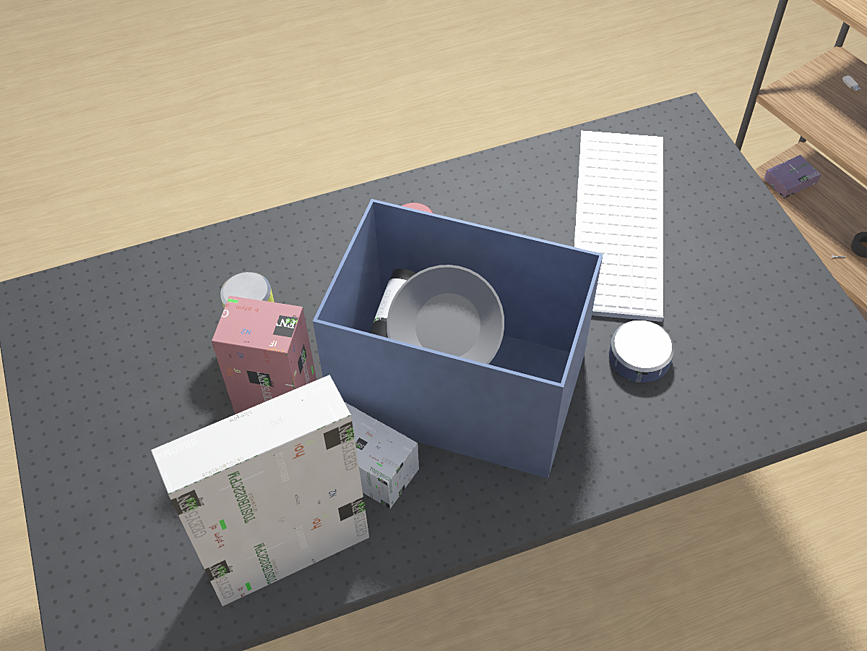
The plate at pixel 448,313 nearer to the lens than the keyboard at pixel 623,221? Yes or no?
yes
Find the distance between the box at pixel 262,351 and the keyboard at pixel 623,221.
0.61 metres
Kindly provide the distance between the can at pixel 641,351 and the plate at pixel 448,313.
0.28 metres
